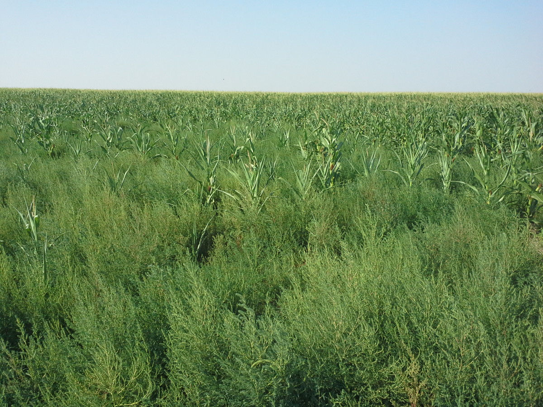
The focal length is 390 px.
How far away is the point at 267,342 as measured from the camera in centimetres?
204

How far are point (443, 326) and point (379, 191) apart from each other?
2.60 m

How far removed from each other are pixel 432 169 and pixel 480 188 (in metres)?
0.95

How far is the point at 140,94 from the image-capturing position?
103ft

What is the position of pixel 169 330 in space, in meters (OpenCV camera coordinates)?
(-0.61, 0.76, 2.35)

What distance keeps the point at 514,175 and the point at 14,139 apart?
9.32 metres

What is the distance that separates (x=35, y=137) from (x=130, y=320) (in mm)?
8153

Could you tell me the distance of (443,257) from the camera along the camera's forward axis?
10.2 feet

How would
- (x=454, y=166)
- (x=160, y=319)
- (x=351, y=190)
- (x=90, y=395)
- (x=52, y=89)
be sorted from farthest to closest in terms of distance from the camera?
(x=52, y=89) → (x=454, y=166) → (x=351, y=190) → (x=160, y=319) → (x=90, y=395)

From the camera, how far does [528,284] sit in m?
2.66

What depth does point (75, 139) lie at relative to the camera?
8750mm

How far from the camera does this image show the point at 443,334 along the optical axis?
1.96m

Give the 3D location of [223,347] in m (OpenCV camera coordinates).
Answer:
(-0.26, 0.77, 2.11)

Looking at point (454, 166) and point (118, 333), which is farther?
point (454, 166)

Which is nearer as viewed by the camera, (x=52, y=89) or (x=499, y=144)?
(x=499, y=144)

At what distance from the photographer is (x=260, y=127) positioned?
9984mm

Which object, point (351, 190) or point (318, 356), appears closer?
point (318, 356)

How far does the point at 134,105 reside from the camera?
17.7m

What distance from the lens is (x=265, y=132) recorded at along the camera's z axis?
970 centimetres

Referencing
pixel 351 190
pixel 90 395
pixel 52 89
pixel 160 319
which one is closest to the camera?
pixel 90 395

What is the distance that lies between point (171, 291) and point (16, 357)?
92 centimetres

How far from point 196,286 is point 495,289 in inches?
70.9

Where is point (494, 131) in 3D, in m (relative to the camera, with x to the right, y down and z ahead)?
(4.69, -1.52, 8.27)
